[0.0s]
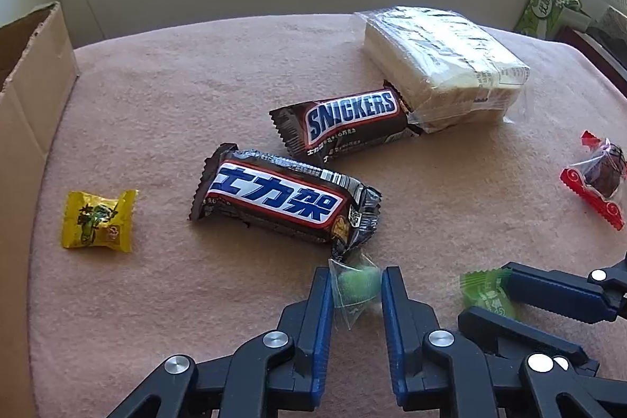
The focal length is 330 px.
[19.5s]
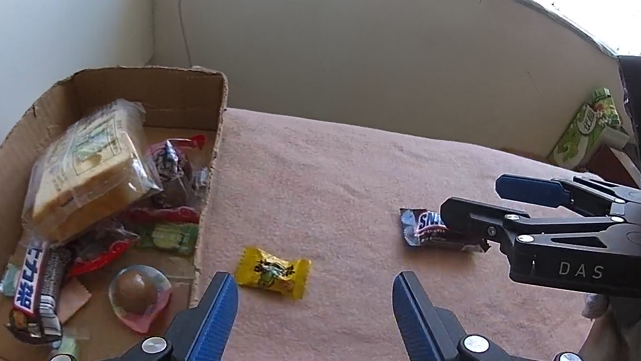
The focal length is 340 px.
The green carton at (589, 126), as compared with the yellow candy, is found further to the right in the image.
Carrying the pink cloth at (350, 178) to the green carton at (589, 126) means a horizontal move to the right in the frame.
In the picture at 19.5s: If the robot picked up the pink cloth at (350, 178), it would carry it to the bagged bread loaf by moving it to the left in the frame.
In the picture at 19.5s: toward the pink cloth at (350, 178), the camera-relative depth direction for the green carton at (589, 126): closer
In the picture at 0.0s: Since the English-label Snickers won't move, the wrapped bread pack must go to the left in the image to meet it.
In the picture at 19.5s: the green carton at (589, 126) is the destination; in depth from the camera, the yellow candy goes farther
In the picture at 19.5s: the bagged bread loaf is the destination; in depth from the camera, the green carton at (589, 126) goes closer
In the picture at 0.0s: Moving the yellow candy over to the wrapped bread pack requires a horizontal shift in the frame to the right.
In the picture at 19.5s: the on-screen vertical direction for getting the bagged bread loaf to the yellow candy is down
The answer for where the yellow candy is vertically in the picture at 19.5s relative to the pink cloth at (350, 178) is down.
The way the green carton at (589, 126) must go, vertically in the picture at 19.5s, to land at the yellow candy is down.
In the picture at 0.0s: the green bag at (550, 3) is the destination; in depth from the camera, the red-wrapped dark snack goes farther
